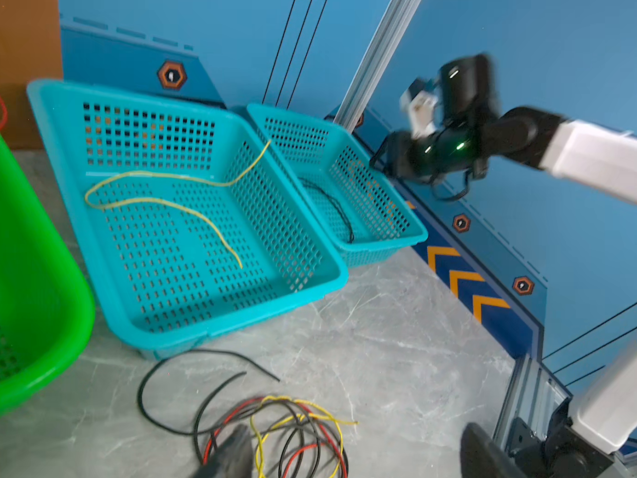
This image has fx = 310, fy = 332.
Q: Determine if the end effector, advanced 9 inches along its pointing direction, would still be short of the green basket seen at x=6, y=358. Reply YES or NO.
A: NO
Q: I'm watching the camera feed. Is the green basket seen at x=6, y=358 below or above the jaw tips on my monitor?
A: above
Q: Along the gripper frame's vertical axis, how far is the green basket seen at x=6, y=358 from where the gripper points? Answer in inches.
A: down: 4.0 inches
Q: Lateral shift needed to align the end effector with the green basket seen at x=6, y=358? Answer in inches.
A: left: 12.2 inches
